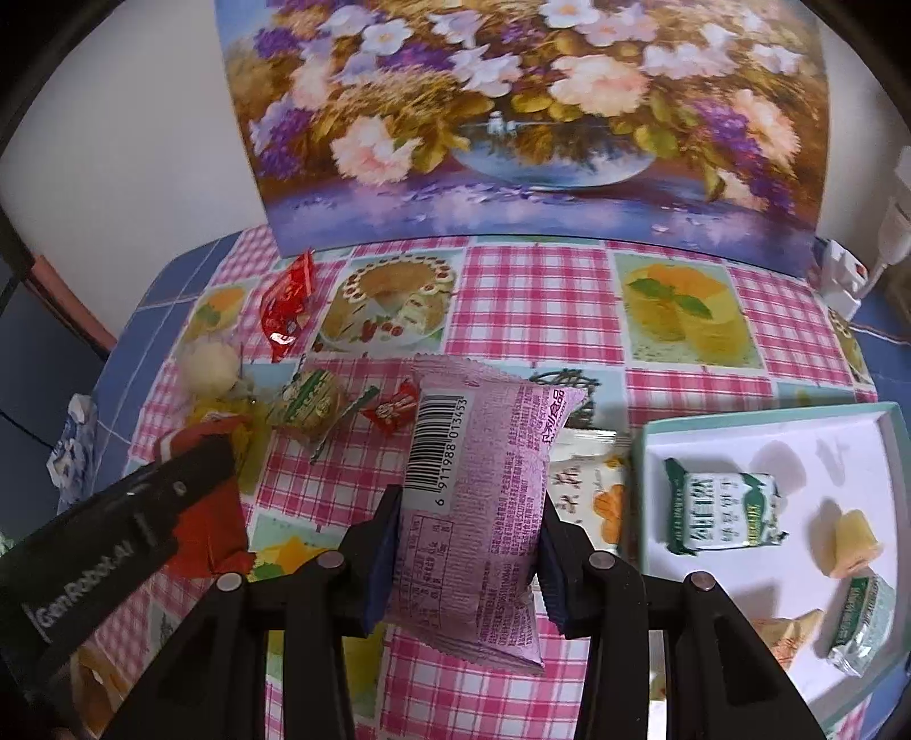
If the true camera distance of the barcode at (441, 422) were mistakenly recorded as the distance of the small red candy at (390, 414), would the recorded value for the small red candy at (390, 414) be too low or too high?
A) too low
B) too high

A) too low

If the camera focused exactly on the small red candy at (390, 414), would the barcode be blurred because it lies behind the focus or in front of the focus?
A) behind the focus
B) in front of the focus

B) in front of the focus

